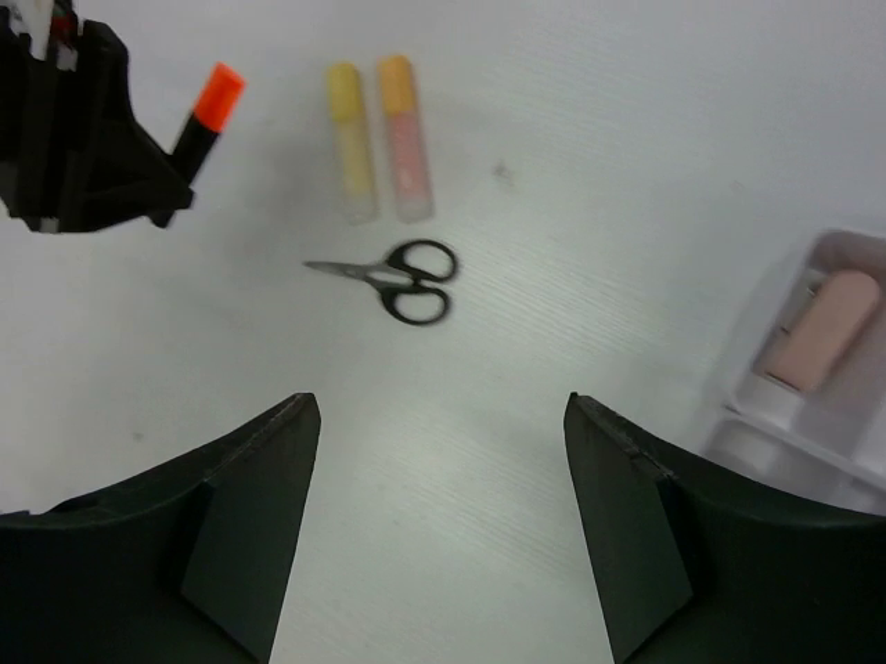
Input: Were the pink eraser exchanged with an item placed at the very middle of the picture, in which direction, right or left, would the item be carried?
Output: right
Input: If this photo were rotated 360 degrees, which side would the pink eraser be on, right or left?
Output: right
